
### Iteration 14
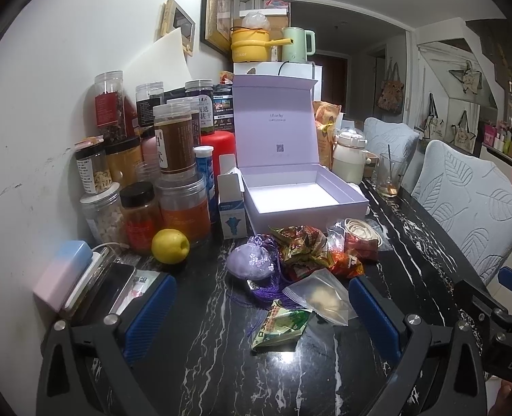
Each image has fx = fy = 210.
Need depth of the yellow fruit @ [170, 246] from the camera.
around 0.276 m

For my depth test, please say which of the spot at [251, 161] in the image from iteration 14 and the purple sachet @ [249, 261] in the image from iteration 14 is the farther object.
the spot at [251, 161] in the image from iteration 14

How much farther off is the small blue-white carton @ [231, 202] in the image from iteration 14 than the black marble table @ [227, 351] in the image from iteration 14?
around 0.140 m


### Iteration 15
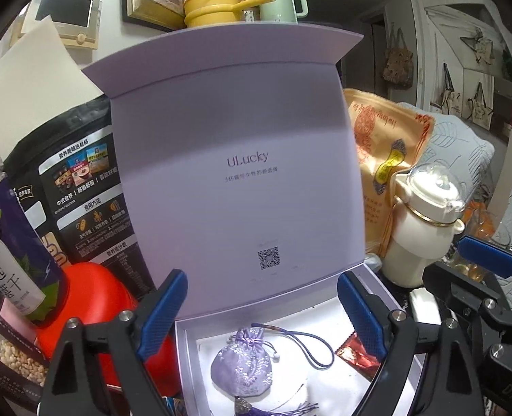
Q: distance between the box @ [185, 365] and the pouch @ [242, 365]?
around 0.055 m


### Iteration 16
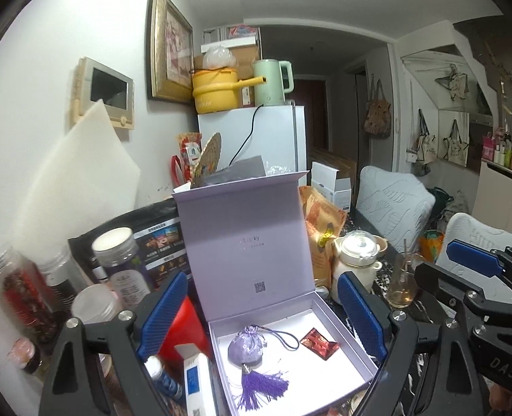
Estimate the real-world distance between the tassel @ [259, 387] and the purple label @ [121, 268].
around 0.277 m


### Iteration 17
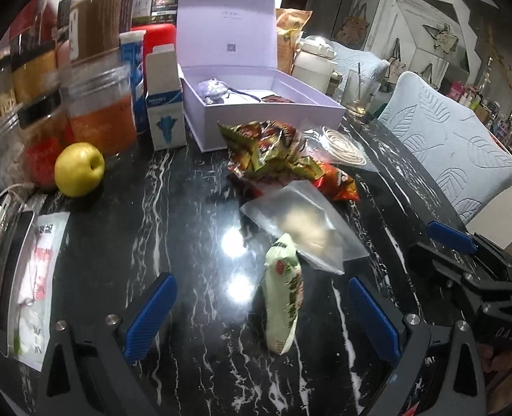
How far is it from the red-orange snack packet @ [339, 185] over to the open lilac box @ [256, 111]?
around 0.125 m

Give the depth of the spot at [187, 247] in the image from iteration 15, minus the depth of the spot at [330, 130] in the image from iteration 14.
-0.354 m

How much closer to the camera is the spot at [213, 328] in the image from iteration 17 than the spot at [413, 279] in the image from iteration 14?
0.138 m


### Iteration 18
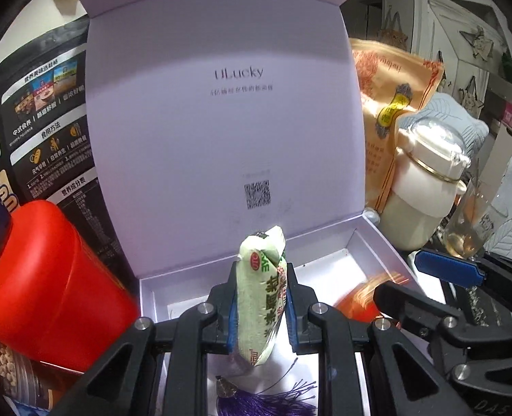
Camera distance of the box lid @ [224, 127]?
around 0.131 m

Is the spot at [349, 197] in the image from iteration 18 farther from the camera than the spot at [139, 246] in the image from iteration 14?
no

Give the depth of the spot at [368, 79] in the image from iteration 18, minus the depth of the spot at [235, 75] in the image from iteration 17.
-0.206 m


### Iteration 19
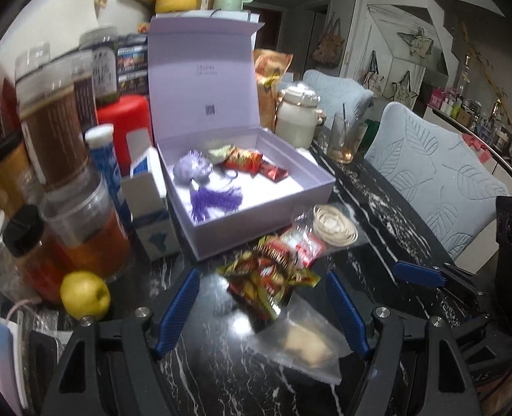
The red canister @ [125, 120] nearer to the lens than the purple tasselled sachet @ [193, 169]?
yes

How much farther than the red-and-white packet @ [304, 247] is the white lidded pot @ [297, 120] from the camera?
around 0.158 m

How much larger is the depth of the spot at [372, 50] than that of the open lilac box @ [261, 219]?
around 1.162 m

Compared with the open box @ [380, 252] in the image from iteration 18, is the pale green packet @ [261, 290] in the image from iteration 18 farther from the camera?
no

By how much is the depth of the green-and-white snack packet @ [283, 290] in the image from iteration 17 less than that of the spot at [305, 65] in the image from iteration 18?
0.036 m

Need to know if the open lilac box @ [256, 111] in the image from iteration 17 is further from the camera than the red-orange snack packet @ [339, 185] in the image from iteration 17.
yes

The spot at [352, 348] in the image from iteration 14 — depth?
around 0.178 m

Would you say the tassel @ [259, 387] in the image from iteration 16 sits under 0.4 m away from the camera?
yes

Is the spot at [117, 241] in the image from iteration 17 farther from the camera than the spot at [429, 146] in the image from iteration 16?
no

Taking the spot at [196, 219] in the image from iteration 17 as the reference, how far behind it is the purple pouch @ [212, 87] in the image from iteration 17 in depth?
around 0.137 m

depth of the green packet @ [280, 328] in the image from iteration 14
around 0.198 m

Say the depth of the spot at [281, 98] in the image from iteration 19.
around 0.421 m

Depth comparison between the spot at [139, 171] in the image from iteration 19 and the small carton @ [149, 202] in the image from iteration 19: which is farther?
the spot at [139, 171] in the image from iteration 19

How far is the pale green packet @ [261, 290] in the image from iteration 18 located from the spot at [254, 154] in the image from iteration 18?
around 0.096 m

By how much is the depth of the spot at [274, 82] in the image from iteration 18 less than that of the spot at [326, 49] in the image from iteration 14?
2.653 m

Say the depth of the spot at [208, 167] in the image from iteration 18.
around 0.136 m

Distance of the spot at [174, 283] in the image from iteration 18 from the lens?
around 0.156 m

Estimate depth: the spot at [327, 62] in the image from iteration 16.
around 2.275 m

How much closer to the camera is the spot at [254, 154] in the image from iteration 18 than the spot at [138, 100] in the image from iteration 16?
0.381 m

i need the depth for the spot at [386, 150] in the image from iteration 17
around 0.352 m

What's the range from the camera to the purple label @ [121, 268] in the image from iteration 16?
around 0.201 m

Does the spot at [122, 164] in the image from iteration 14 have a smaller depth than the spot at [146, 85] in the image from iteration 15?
no

